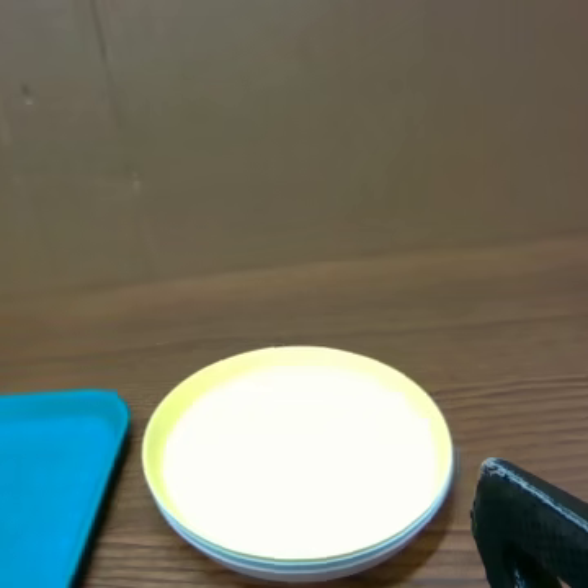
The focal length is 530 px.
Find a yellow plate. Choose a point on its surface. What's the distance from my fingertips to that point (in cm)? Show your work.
Where the fingertips would meet: at (216, 486), depth ~ 9.5 cm
Yellow plate: at (296, 441), depth ~ 34.3 cm
Ahead = object depth - fingertip depth = 34.3 - 9.5 = 24.8 cm
Right of the fingertips ~ 5.1 cm
Down from the fingertips ~ 6.2 cm
Total distance = sqrt(ahead**2 + right**2 + down**2) = sqrt(24.8**2 + 5.1**2 + 6.2**2) = 26.1 cm
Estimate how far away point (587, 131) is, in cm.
52.3
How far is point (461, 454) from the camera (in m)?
0.323
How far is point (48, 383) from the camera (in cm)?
47.4
